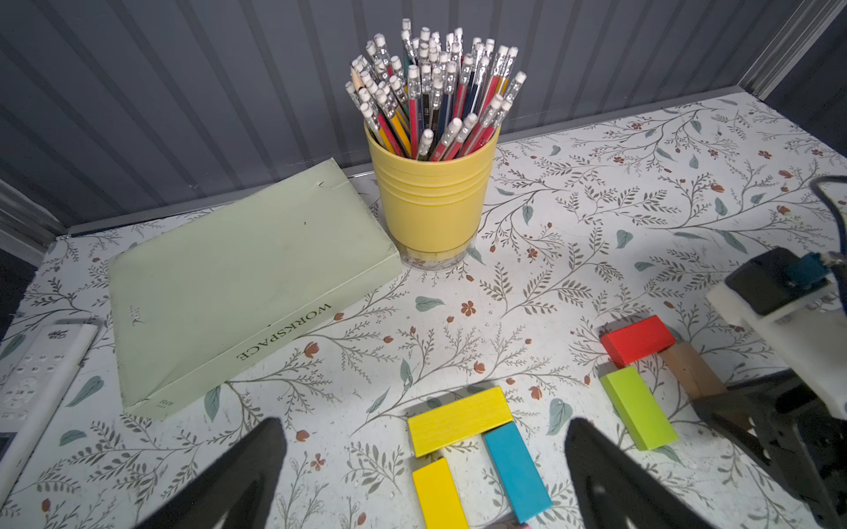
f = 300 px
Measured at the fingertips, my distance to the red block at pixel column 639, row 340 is 0.29 m.
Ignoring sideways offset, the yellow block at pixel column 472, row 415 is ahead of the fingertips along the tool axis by 0.11 m.
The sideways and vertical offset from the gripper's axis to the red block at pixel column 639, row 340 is 0.21 m to the right and 0.11 m down.
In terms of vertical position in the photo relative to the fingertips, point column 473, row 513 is further down.
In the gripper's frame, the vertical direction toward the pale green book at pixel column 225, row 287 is down.
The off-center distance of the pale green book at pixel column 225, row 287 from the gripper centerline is 0.20 m to the left.
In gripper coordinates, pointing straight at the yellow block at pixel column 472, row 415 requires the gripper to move down.
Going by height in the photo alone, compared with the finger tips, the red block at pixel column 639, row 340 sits higher.
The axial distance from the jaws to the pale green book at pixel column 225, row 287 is 0.20 m.
